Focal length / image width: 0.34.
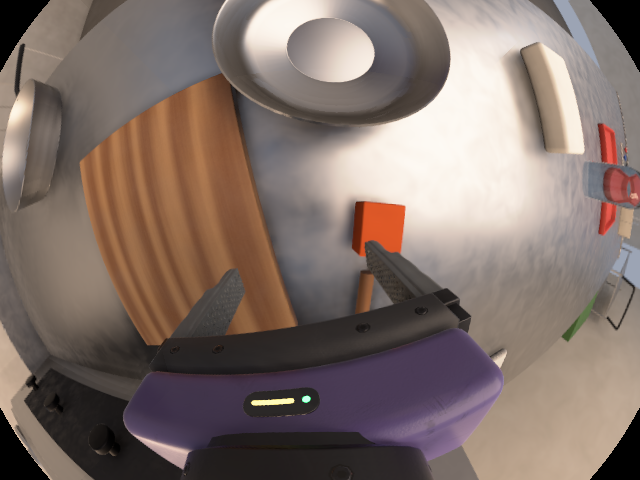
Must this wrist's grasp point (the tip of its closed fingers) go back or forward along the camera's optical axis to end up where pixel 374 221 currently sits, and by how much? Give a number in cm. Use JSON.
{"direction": "forward", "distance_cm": 4.4}

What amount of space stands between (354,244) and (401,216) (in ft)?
0.21

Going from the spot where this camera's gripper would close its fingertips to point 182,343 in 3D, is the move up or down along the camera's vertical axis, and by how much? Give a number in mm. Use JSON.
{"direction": "down", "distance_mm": 17}

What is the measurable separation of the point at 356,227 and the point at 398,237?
0.05 metres

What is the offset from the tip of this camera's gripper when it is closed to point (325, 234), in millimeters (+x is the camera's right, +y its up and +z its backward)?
(22, 31, -87)

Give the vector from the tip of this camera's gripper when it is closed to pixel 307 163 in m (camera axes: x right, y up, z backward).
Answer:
(0.000, 0.114, -0.061)

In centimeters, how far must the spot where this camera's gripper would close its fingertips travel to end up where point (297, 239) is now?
9.1

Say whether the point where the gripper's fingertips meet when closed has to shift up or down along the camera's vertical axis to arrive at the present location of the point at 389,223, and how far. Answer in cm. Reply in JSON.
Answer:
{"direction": "up", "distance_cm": 4.2}

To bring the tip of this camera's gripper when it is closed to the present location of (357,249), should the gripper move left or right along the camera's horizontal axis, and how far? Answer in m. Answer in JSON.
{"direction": "right", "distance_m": 0.057}

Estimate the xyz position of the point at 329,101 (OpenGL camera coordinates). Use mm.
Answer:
(11, 155, -209)

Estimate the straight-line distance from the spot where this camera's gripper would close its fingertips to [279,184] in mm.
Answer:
116

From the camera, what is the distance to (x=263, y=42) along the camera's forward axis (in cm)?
18.0

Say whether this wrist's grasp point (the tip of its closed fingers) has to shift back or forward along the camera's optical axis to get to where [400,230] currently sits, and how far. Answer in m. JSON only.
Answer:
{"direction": "forward", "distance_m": 0.048}

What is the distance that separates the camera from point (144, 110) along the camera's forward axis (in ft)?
0.65

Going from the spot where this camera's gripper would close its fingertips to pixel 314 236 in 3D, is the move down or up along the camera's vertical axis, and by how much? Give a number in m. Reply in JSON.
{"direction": "up", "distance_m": 0.029}

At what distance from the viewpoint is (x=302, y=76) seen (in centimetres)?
20.5

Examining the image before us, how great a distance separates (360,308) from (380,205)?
14.0 centimetres

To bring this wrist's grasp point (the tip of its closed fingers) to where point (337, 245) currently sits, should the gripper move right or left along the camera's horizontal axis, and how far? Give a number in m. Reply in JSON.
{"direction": "right", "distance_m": 0.037}

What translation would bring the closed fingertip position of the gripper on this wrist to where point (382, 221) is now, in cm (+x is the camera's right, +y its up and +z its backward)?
(8.3, 4.4, -4.4)

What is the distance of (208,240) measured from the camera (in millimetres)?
239
